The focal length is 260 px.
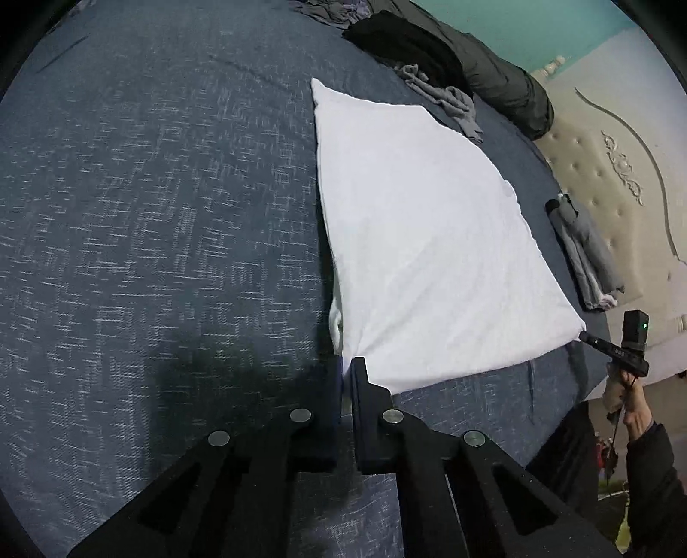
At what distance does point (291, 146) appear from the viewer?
208 millimetres

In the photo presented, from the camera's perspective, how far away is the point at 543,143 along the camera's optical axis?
0.863m

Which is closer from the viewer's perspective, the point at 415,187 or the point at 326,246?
the point at 326,246

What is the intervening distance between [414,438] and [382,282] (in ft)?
0.471

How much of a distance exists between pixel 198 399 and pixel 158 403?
2.4 centimetres

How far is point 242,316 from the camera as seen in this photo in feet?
0.488

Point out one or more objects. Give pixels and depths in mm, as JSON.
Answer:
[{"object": "dark blue speckled bed cover", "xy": [150, 214], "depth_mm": 134}]

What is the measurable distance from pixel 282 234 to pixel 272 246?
0.53 inches

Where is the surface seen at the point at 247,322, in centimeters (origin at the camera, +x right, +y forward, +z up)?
(-5.7, 14.9, -1.8)

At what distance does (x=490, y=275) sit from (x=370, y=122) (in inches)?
9.33

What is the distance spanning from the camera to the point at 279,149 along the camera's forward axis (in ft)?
0.660

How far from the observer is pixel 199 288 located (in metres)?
0.140

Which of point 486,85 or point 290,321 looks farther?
point 486,85

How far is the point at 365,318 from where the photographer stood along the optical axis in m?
0.183

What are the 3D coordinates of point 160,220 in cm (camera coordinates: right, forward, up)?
(-11.8, 13.7, 4.6)

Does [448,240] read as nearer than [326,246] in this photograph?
No

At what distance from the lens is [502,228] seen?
0.360 metres

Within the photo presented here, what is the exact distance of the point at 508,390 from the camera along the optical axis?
0.252 meters
